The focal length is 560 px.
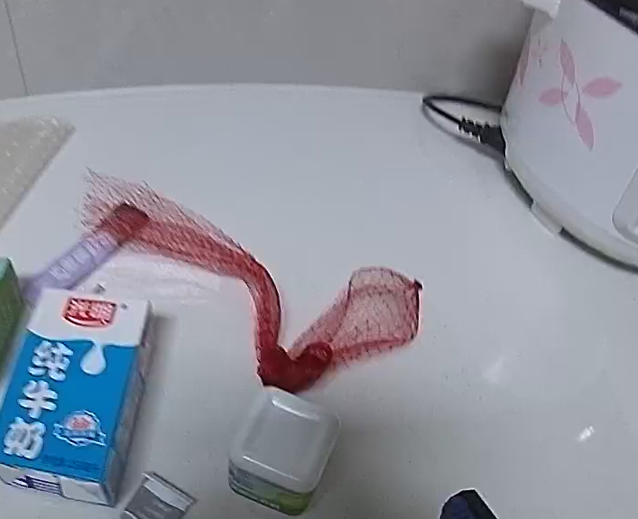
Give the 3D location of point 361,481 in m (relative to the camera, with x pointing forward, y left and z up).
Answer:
(0.281, -0.025, -0.117)

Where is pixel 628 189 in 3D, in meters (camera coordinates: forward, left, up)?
(0.364, -0.230, 0.058)

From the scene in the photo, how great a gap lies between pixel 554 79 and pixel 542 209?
0.379 ft

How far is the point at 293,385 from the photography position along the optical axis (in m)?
0.288

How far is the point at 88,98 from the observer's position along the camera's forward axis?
500 mm

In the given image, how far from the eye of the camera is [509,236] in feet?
1.431

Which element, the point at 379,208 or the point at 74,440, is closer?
the point at 74,440

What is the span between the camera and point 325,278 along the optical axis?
0.375 metres

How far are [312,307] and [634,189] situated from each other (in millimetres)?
253

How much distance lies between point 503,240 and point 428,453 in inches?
7.94

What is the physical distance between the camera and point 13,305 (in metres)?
0.303

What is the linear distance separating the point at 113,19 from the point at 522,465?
0.484 metres

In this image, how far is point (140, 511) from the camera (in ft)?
0.810

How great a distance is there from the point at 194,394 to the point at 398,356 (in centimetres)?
12.7

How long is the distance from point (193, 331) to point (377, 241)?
153mm

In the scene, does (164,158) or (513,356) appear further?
(164,158)

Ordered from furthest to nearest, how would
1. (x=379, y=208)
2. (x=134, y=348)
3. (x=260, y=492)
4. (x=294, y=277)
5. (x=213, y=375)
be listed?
(x=379, y=208) → (x=294, y=277) → (x=213, y=375) → (x=134, y=348) → (x=260, y=492)

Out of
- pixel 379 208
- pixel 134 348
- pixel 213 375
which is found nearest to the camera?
pixel 134 348

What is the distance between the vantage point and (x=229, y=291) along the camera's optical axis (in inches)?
14.04

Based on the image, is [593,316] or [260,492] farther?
[593,316]

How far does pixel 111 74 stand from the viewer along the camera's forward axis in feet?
1.632

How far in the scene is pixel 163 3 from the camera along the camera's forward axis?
45.4 centimetres

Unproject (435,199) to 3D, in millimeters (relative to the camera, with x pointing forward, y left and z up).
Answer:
(452, -96, 50)
